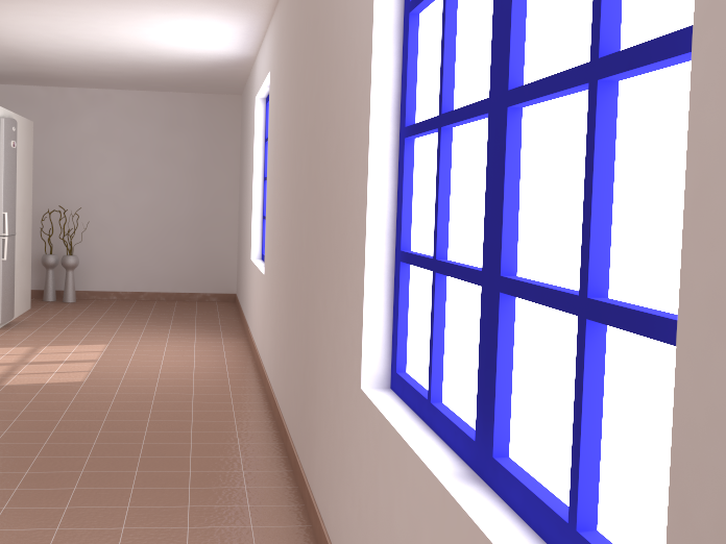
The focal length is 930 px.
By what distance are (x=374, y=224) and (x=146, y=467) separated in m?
2.16

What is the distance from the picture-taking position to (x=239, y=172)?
1109 cm

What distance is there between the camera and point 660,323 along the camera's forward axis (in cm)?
112

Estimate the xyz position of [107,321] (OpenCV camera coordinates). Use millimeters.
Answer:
(-2510, 488, 8996)

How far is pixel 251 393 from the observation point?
5.89 m

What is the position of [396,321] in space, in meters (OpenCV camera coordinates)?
(0.09, 0.14, 2.57)

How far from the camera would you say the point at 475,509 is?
5.27 ft

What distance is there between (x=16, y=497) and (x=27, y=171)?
6372 mm

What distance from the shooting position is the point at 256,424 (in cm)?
508

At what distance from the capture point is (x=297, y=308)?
14.1 feet

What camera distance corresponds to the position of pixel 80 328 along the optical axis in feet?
27.7

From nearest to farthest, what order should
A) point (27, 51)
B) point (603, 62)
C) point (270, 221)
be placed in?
point (603, 62) < point (270, 221) < point (27, 51)

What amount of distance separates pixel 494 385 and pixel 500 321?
119mm

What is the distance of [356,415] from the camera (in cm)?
268

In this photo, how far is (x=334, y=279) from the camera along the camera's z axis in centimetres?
316

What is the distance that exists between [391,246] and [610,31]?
1.34m

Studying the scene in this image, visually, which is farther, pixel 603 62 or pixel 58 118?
pixel 58 118

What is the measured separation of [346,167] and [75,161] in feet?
28.0

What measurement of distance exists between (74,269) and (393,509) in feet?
29.6

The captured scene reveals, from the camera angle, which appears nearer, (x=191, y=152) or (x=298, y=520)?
(x=298, y=520)

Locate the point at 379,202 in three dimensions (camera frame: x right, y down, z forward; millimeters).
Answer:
(44, -193, 2578)

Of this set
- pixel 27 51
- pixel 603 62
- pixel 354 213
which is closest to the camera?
pixel 603 62

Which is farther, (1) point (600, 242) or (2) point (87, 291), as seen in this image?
(2) point (87, 291)
